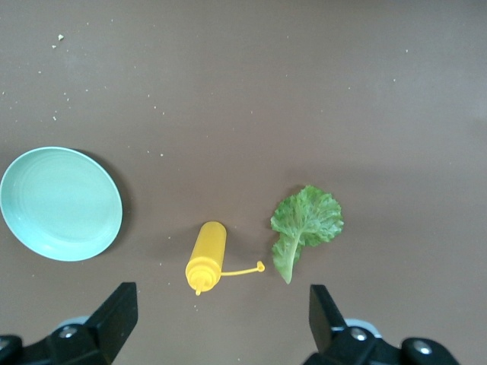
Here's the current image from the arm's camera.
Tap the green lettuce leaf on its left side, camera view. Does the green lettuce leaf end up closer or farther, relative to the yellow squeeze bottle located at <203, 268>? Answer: Farther
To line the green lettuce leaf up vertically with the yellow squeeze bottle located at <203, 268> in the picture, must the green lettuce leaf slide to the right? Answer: No
